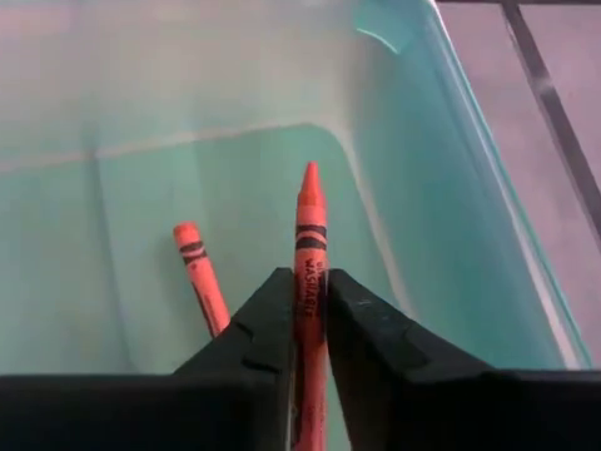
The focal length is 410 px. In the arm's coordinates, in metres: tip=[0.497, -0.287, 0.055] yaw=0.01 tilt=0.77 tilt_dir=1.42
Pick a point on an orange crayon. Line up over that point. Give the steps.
Orange crayon: pixel (308, 271)
Spot straight below the gripper: (286, 318)
Offset right in the picture ~ -0.005 m, after correcting for the viewing angle (in raw pixels, the point is right of the landing spot)
Offset up in the picture ~ 0.002 m
Picture right, in the arm's axes = (cos(yaw), sin(yaw)) = (cos(0.01), sin(0.01)) = (1.000, 0.010)
Picture up, in the arm's axes = (-sin(yaw), cos(yaw)) = (-0.010, 1.000)
Move = offset right * picture right + offset up * picture up = -0.005 * (1.000, 0.010) + 0.002 * (-0.010, 1.000) = (-0.005, 0.002) m
New position = tip + move = (0.497, -0.287) + (-0.005, 0.002) = (0.492, -0.285) m
Distance to move = sqrt((-0.005)**2 + 0.002**2) = 0.005 m
Lined up to begin with (within 0.02 m)? 0.005 < 0.02, so yes
